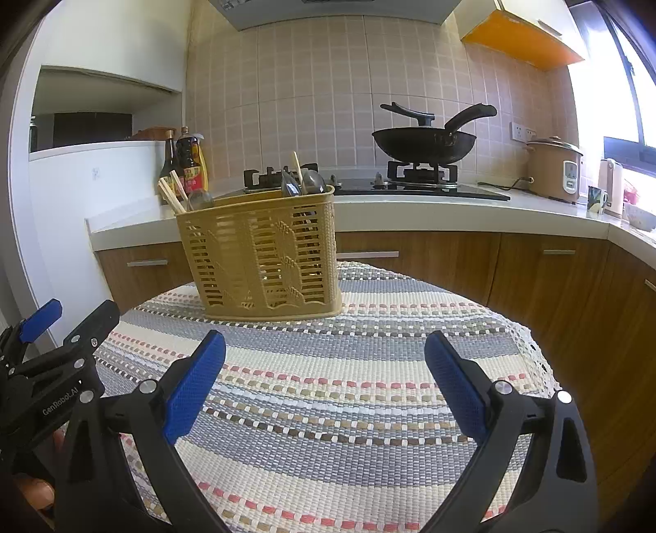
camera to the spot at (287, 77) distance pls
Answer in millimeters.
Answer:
795
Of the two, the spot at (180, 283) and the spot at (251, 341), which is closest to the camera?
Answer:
spot at (251, 341)
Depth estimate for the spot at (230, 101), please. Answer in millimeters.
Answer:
837
